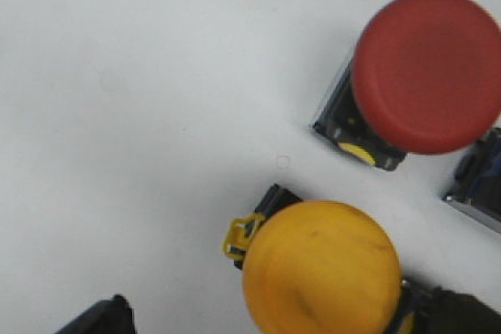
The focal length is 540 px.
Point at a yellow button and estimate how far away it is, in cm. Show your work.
Pixel: (321, 265)
Endpoints: (243, 280), (400, 280)
Size in the image = 400 - 243 = 157 px
True size ~ 3.8 cm
Distance from the camera = focal length * true size / size in the image = 540 * 3.8 / 157 = 13.1 cm
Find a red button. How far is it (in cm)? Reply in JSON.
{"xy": [430, 71], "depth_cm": 12.9}
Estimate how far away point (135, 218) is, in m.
0.198
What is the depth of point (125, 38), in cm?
19.5
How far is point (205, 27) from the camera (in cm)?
19.7
